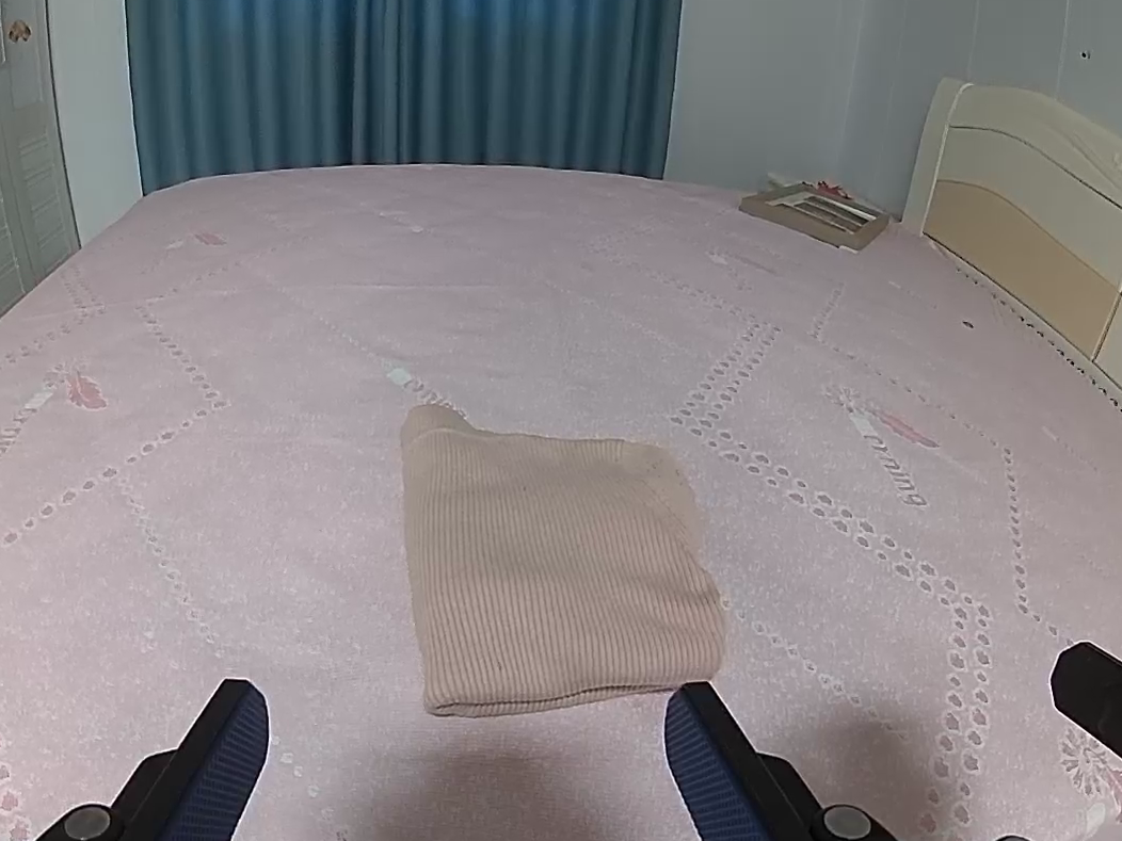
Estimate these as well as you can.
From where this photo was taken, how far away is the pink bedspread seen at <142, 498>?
about 547 mm

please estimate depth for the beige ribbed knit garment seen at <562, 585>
about 456 mm

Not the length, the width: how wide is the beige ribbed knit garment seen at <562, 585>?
about 233 mm

